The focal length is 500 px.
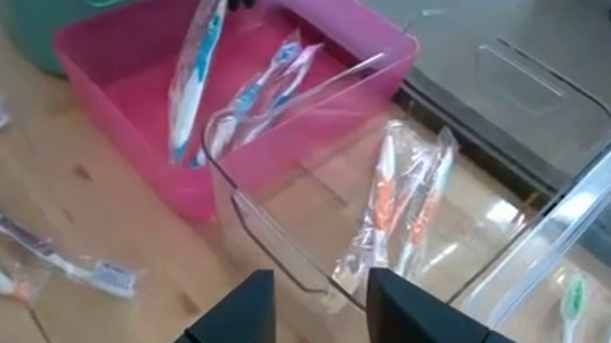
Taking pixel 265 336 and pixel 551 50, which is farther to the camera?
pixel 551 50

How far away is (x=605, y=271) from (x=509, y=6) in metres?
2.261

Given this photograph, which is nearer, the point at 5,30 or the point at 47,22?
the point at 47,22

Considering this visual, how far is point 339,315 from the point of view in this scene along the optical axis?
0.338 metres

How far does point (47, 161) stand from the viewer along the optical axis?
390 mm

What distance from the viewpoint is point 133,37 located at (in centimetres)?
44.7

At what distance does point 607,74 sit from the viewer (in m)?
2.127

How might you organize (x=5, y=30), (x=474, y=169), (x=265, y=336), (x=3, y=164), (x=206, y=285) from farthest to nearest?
(x=5, y=30), (x=474, y=169), (x=3, y=164), (x=206, y=285), (x=265, y=336)

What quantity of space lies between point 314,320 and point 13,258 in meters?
0.210

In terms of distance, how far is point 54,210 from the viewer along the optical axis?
36.2 cm

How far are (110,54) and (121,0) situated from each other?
0.047 metres

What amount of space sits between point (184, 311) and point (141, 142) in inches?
4.58

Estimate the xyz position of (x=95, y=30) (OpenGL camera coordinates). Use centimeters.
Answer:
(-17.3, 11.6, -41.6)

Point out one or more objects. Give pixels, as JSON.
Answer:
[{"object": "blue toothbrush", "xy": [197, 67]}]

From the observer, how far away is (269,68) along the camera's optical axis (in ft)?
1.564

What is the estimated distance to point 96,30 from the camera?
0.417 metres

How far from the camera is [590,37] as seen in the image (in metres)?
2.299

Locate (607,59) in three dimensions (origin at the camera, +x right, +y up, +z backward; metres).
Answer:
(1.265, 0.468, -2.204)
